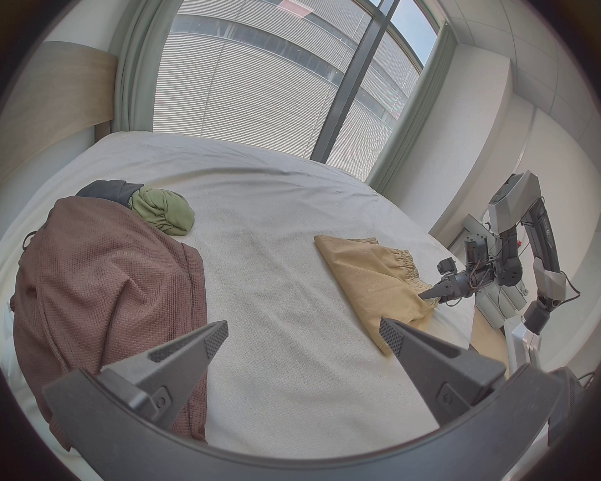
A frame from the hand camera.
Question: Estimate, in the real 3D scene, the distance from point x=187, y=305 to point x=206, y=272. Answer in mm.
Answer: 60 mm

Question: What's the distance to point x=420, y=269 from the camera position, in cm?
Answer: 45.6 cm

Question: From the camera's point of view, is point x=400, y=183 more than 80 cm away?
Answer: Yes

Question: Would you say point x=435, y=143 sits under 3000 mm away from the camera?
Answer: Yes

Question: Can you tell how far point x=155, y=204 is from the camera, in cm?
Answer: 20.9 cm

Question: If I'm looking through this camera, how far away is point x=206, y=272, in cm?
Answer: 21.1 cm

